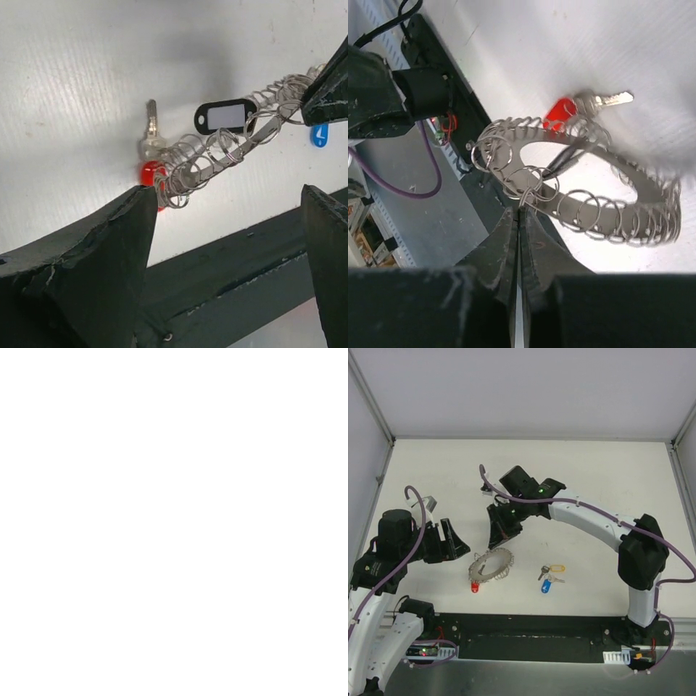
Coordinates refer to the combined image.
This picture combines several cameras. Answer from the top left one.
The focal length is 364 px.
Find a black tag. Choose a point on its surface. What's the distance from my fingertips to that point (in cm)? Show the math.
Where the fingertips would meet: pixel (222, 198), depth ≈ 14.9 cm
Black tag: pixel (222, 117), depth ≈ 25.0 cm
Ahead = object depth - fingertip depth = 25.0 - 14.9 = 10.1 cm
Right of the fingertips ≈ -0.1 cm
Down from the fingertips ≈ -4.3 cm
Distance = √(ahead² + right² + down²) = √(10.1² + (-0.1)² + (-4.3)²) = 11.0 cm
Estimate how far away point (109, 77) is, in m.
0.299
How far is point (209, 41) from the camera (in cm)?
34.3
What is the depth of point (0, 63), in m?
0.260
